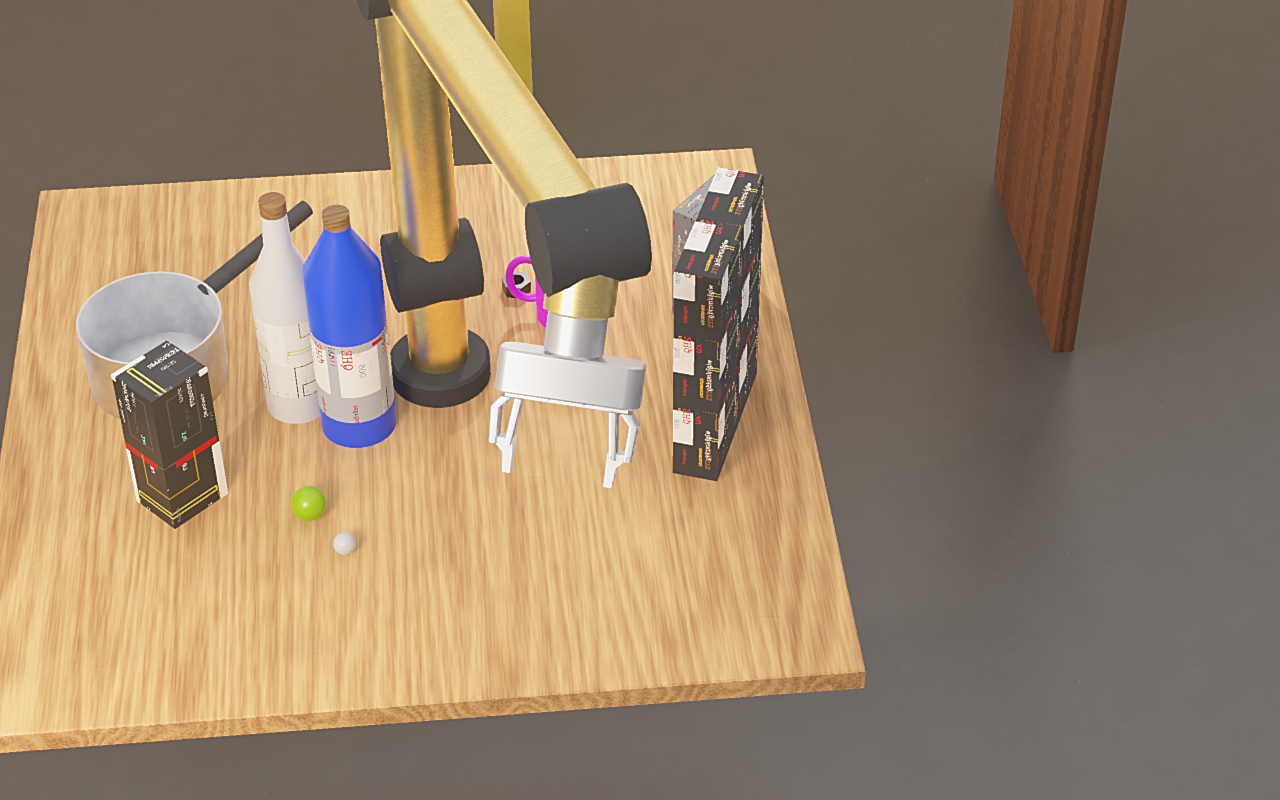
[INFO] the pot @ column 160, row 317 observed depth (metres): 2.94
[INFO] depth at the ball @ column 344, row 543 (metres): 2.66
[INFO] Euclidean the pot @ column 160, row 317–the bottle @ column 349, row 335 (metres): 0.36
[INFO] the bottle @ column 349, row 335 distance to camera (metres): 2.69
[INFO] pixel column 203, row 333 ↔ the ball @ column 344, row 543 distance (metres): 0.42
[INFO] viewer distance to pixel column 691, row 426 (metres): 2.71
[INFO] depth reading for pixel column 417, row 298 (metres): 2.75
